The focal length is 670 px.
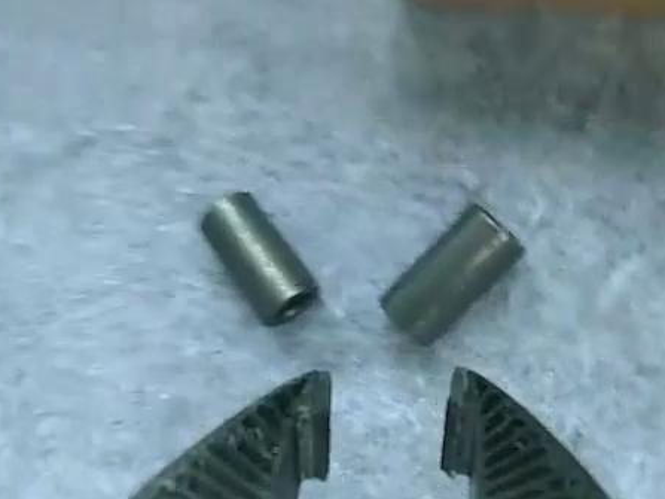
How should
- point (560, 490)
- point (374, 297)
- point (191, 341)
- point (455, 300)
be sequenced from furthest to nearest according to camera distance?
point (191, 341) → point (374, 297) → point (455, 300) → point (560, 490)

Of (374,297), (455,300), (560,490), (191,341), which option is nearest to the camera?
(560,490)

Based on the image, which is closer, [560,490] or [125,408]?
[560,490]

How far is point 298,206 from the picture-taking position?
0.189 metres

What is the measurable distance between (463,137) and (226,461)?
10.6cm

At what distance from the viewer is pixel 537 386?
15.9 cm

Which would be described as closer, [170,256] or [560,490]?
[560,490]

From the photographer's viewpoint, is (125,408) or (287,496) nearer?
(287,496)

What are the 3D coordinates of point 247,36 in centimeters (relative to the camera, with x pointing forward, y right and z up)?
(20.1, -2.5, 6.2)

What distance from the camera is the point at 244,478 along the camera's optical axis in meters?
0.097

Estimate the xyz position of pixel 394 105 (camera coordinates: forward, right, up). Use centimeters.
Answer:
(18.1, 1.7, 3.9)

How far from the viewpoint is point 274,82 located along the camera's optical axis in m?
0.196

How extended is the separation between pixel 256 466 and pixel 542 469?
4.2 cm

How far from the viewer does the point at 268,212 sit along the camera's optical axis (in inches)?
7.58

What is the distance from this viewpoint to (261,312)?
0.176m

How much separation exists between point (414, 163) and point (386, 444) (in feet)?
0.243

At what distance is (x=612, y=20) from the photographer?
160 mm

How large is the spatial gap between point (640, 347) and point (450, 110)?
0.075 meters

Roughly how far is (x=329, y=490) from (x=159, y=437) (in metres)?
0.055

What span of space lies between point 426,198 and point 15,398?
14.7 cm

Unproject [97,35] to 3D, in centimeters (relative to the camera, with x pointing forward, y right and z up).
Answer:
(22.3, -7.5, 6.8)

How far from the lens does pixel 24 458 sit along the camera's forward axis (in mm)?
219

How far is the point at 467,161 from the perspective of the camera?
17.1cm
